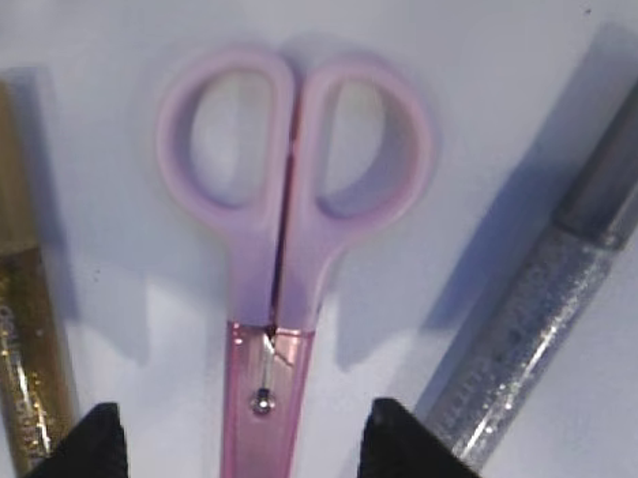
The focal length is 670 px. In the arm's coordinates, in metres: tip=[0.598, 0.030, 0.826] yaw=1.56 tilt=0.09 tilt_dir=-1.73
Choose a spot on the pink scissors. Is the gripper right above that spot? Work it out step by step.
Pink scissors: pixel (277, 292)
Where the gripper would land: (246, 352)
Error right in the picture ≈ 0.006 m
Error up in the picture ≈ 0.013 m
Picture right, in the arm's axes = (cos(yaw), sin(yaw)) = (cos(1.56), sin(1.56)) = (0.011, 1.000)
Picture up, in the arm's axes = (-sin(yaw), cos(yaw)) = (-1.000, 0.011)
Move = error right · picture right + error up · picture up = 0.006 · (0.011, 1.000) + 0.013 · (-1.000, 0.011) = (-0.013, 0.006) m
Target = tip + move = (0.598, 0.030) + (-0.013, 0.006) = (0.585, 0.036) m
Distance to move = √((-0.013)² + 0.006²) = 0.014 m
Lined up (within 0.02 m)? 0.014 < 0.02, so yes
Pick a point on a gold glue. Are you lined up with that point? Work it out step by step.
Gold glue: pixel (12, 320)
Where the gripper would land: (246, 352)
Error right in the picture ≈ -0.047 m
Error up in the picture ≈ 0.009 m
Picture right, in the arm's axes = (cos(yaw), sin(yaw)) = (cos(1.56), sin(1.56)) = (0.011, 1.000)
Picture up, in the arm's axes = (-sin(yaw), cos(yaw)) = (-1.000, 0.011)
Move = error right · picture right + error up · picture up = -0.047 · (0.011, 1.000) + 0.009 · (-1.000, 0.011) = (-0.010, -0.047) m
Target = tip + move = (0.598, 0.030) + (-0.010, -0.047) = (0.588, -0.017) m
Distance to move = √((-0.010)² + (-0.047)²) = 0.048 m
Lined up (within 0.02 m)? 0.048 ≥ 0.02, so no
